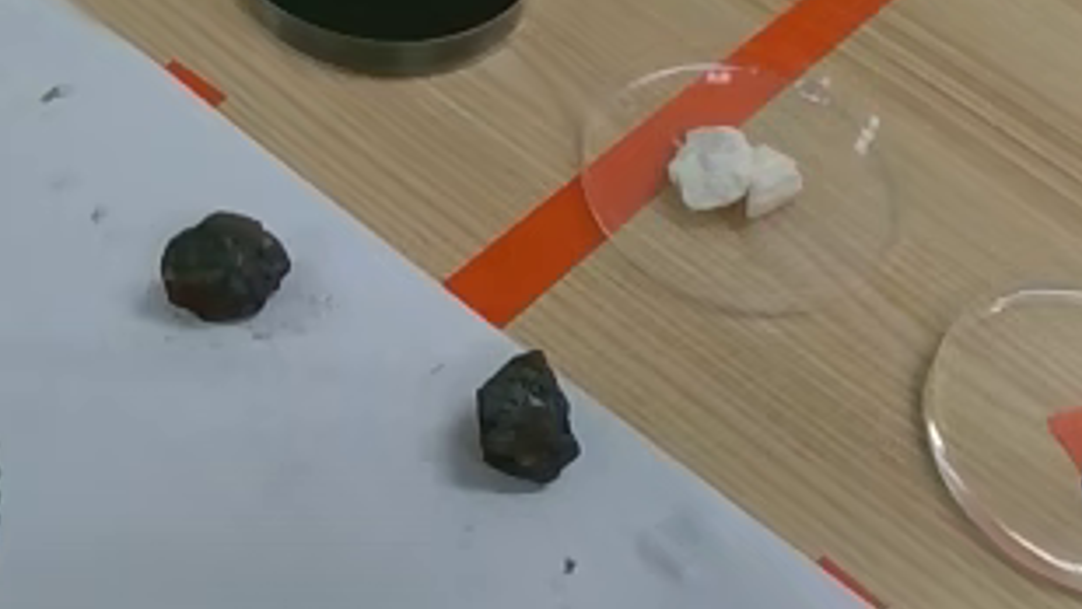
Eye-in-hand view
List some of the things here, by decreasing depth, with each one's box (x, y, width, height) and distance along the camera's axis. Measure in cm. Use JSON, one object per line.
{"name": "clear petri dish", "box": [581, 63, 319, 252], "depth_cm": 37.4}
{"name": "white chunk", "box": [746, 144, 59, 76], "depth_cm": 36.6}
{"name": "white chunk", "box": [669, 126, 87, 88], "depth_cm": 36.2}
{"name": "black rock", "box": [161, 214, 130, 108], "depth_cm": 31.0}
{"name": "black rock", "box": [476, 350, 105, 136], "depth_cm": 30.2}

